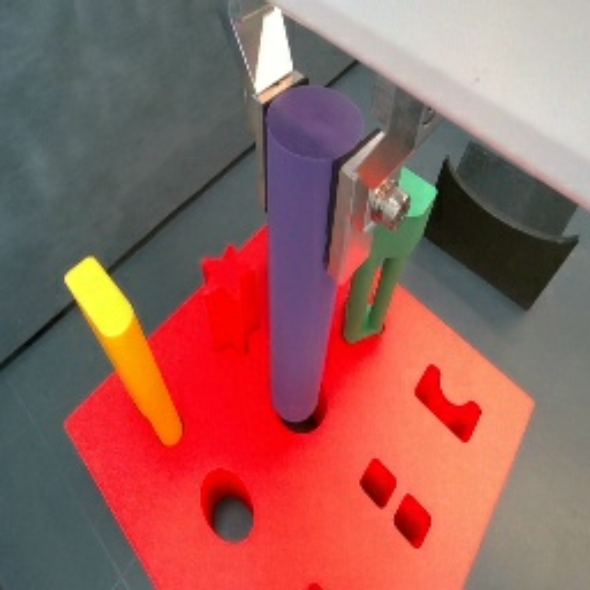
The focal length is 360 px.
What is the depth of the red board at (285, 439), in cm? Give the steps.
Physical size: about 29.6 cm
Edge pixels: (72, 439), (519, 439)
Size in the image = 519 - 72 = 447 px
Distance from the camera = focal length * physical size / size in the image = 360 * 29.6 / 447 = 23.8 cm
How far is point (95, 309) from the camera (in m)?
0.157
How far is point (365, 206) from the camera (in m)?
0.117
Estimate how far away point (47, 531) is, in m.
0.253
